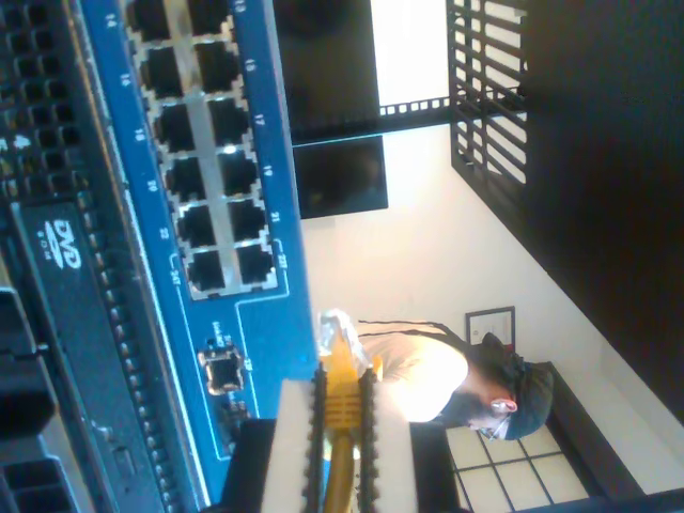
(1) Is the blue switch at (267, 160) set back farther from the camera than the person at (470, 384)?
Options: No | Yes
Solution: No
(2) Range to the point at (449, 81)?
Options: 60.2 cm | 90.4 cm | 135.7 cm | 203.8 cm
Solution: 60.2 cm
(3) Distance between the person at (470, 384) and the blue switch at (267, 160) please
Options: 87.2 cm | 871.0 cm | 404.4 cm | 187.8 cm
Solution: 187.8 cm
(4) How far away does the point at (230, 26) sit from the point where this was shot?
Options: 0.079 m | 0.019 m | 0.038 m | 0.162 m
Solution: 0.162 m
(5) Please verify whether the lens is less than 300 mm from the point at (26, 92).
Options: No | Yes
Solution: Yes
